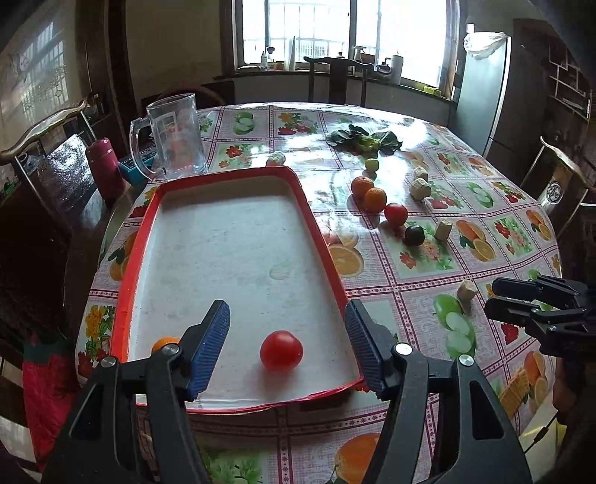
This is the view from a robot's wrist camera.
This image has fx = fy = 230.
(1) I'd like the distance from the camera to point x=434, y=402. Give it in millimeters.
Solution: 122 millimeters.
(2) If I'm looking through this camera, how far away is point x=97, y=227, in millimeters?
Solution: 348 millimeters.
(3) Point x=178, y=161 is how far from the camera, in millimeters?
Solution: 296 millimeters.
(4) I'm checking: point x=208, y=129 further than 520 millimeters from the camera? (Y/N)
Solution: N.
